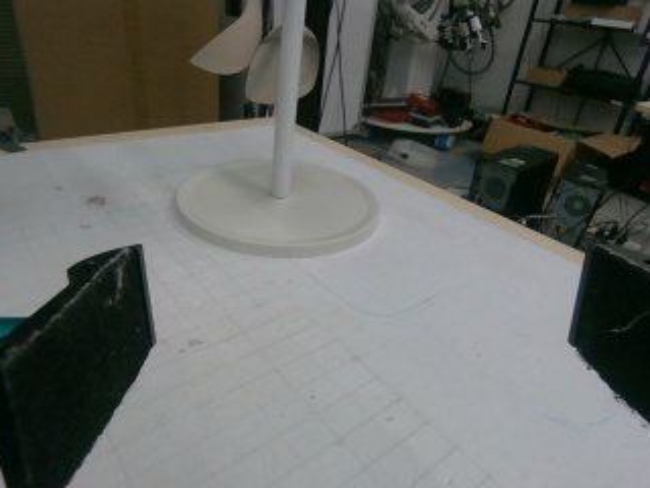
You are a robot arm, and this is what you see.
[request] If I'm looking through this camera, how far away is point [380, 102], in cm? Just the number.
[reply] 302.3
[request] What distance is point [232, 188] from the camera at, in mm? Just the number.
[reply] 463
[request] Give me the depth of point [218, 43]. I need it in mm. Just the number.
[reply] 370
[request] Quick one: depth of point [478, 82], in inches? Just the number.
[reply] 128.5
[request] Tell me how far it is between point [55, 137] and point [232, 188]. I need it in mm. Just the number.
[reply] 1591
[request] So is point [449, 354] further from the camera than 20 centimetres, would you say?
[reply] yep
